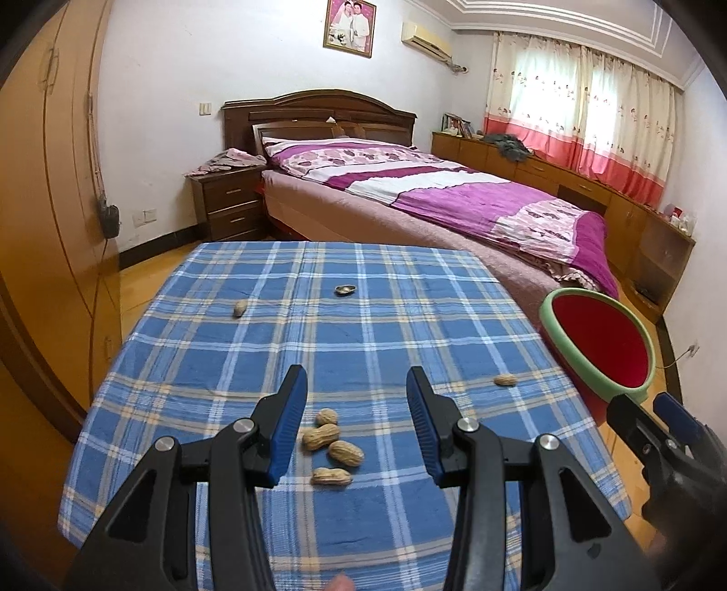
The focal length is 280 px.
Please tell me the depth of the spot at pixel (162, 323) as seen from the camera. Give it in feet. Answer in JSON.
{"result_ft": 1.0}
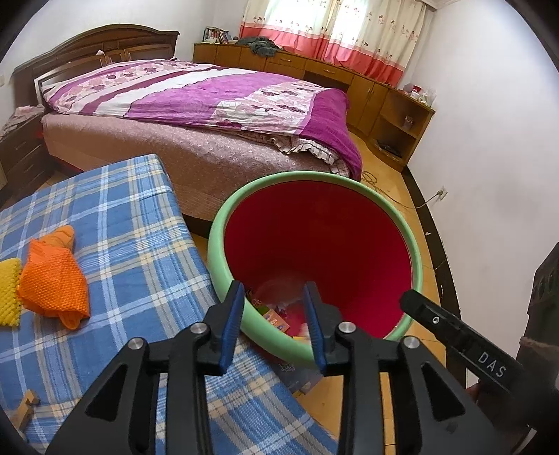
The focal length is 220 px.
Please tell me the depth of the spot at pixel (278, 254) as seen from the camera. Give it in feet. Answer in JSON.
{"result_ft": 1.2}
